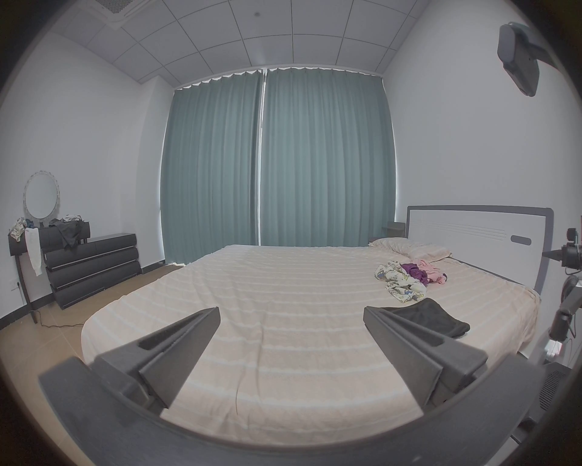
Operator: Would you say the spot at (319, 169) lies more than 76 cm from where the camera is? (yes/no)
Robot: yes
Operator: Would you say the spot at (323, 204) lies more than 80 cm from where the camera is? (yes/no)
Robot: yes
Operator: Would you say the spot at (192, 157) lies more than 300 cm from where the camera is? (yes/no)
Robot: no
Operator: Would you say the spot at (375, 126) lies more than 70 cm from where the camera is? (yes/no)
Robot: yes
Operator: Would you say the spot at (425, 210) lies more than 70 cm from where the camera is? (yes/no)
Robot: yes
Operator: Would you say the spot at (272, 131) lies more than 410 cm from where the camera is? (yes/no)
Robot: no
